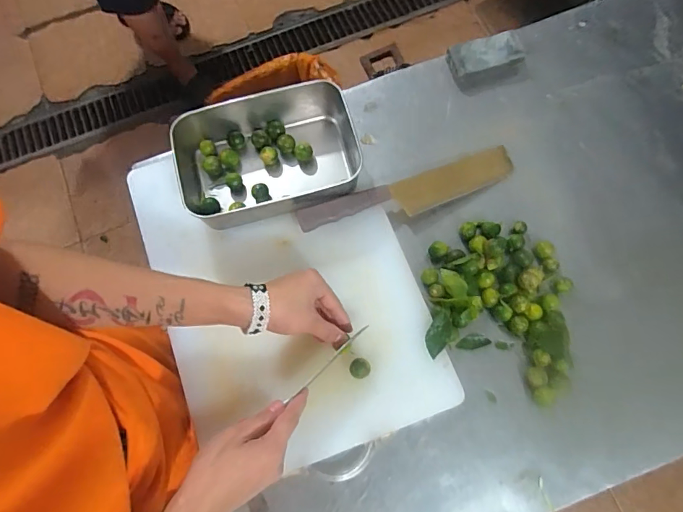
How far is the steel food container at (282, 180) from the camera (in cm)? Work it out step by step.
Opposite edges: (176, 177), (355, 132)
True span ≈ 23.9 cm
Span in the image = √((355 − 176)² + (177 − 132)²) = 185 px
Focal length ≈ 440 px
Depth = focal length × true span ÷ span in the image = 440 × 23.9 ÷ 185 = 56.8 cm
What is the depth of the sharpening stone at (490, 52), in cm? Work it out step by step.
Opposite edges: (448, 65), (522, 46)
True span ≈ 11.0 cm
Span in the image = √((522 − 448)² + (65 − 46)²) = 76 px
Depth = focal length × true span ÷ span in the image = 440 × 11.0 ÷ 76 = 63.7 cm
